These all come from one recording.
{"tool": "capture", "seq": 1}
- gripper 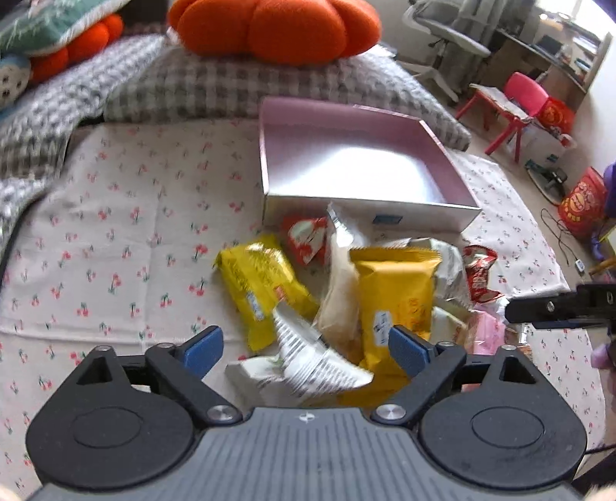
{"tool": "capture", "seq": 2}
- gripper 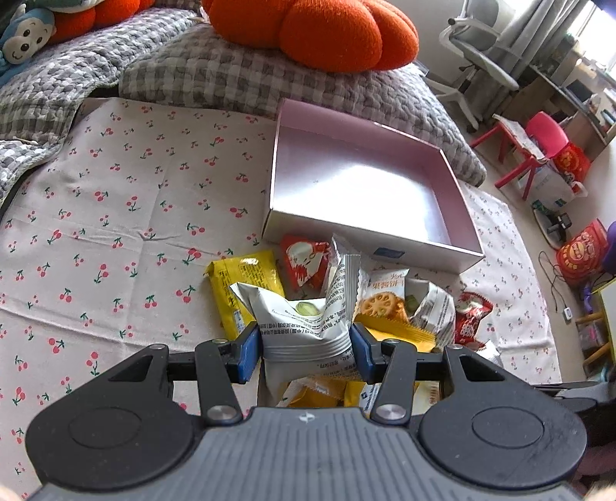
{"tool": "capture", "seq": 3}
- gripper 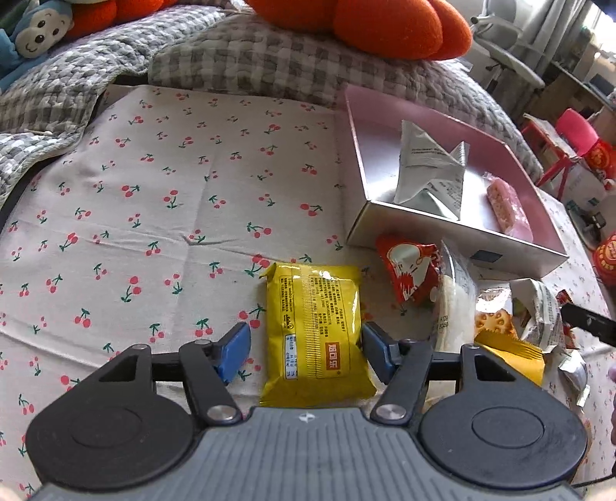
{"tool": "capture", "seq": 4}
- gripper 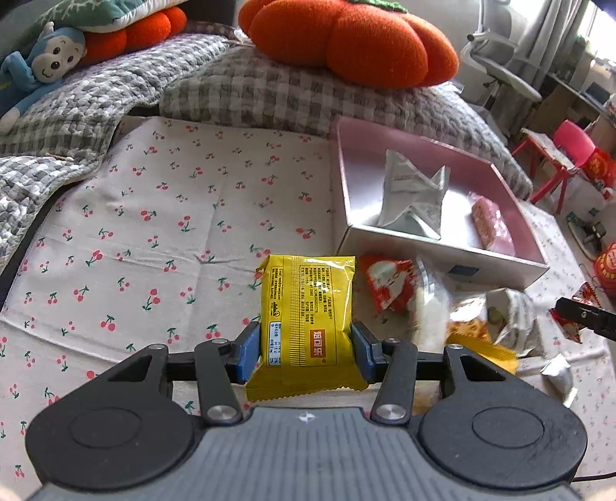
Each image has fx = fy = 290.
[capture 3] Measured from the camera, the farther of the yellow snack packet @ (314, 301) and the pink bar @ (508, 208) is the pink bar.
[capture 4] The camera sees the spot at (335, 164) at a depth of 0.279 meters.
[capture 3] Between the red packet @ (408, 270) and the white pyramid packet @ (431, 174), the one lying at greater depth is the white pyramid packet.
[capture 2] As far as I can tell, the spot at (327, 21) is 0.262 meters from the camera.
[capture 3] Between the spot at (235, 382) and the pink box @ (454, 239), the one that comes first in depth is the spot at (235, 382).
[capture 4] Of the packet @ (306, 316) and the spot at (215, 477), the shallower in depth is the spot at (215, 477).
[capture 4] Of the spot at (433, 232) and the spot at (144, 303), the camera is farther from the spot at (433, 232).
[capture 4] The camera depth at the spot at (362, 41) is 0.269 meters.
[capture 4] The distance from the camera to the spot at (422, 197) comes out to 0.248 meters.
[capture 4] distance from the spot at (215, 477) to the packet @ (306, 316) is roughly 0.097 meters
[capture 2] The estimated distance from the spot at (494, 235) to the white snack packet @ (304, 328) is 0.429 meters.
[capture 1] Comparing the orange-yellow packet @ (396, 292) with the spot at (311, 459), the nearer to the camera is the spot at (311, 459).
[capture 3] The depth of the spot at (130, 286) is 0.160 meters.
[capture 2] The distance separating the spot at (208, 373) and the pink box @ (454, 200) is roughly 0.375 meters.
